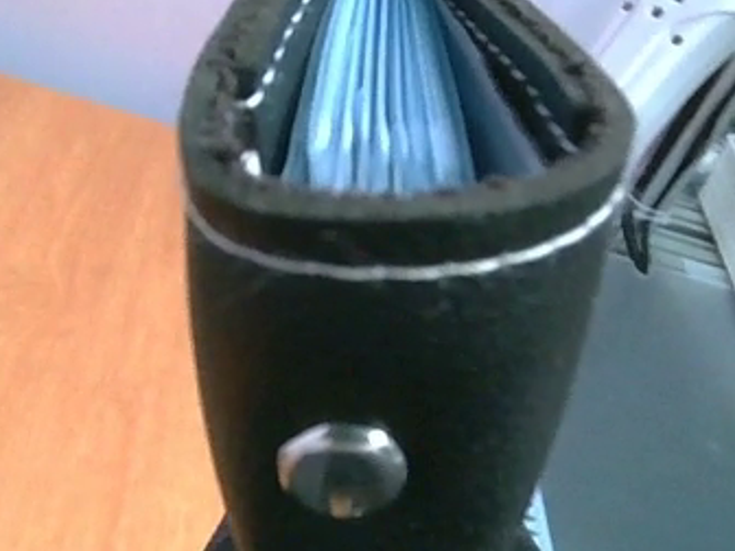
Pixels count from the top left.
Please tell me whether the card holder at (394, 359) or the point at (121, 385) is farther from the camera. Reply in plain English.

I think the point at (121, 385).

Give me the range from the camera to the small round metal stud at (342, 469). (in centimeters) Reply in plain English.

Looks like 4.7 cm.

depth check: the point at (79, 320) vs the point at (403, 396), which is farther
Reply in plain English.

It's the point at (79, 320).

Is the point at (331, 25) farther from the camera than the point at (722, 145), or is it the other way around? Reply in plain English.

The point at (722, 145) is further.

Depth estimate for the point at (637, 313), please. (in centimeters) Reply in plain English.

77.8 cm.

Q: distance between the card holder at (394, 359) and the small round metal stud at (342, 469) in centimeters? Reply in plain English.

Close to 0.8 cm.

